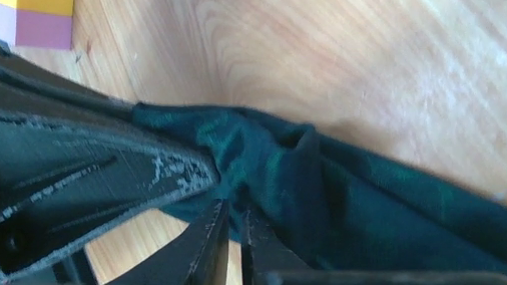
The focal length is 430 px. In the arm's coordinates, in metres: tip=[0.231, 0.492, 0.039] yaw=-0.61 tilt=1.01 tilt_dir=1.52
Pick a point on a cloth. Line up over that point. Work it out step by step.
Cloth: at (366, 215)
Going straight down, the gripper lands at: (242, 208)
Gap right in the picture ≈ 0.042 m
Gap up in the picture ≈ 0.001 m
Picture right, in the arm's axes = (cos(yaw), sin(yaw)) = (cos(-0.61), sin(-0.61)) = (0.820, -0.573)
Picture up, in the arm's axes = (-sin(yaw), cos(yaw)) = (0.573, 0.820)
Move = gap right × picture right + gap up × picture up = 0.042 × (0.820, -0.573) + 0.001 × (0.573, 0.820) = (0.035, -0.023) m
New position = tip + move = (0.231, 0.492) + (0.035, -0.023) = (0.266, 0.469) m
Distance to move = √(0.035² + (-0.023)²) = 0.042 m
Lined up already (within 0.02 m)? 0.042 ≥ 0.02, so no
